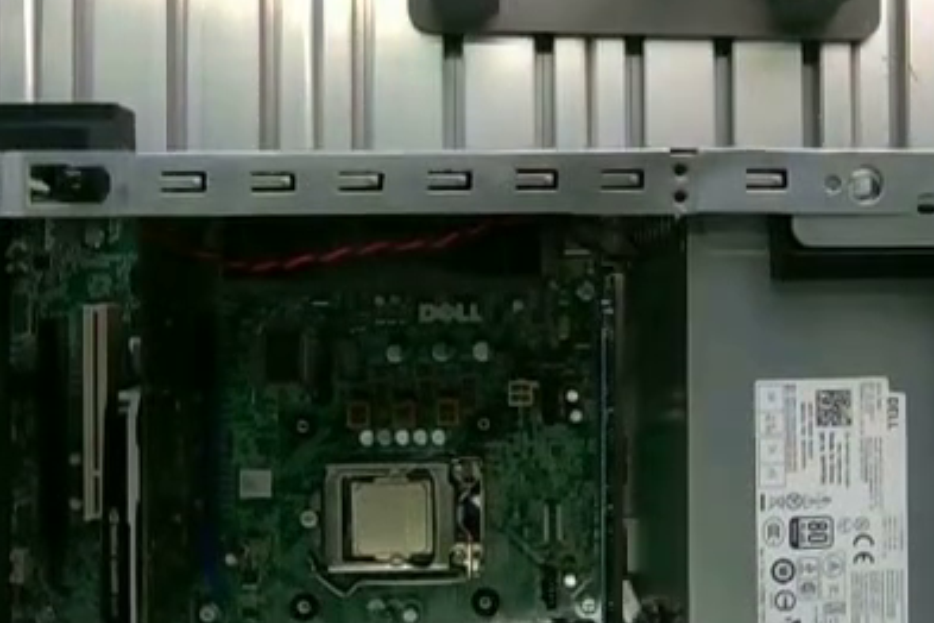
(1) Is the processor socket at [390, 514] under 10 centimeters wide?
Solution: yes
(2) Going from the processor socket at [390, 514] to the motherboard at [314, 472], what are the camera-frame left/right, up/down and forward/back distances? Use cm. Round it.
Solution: left 3 centimeters, up 2 centimeters, forward 0 centimeters
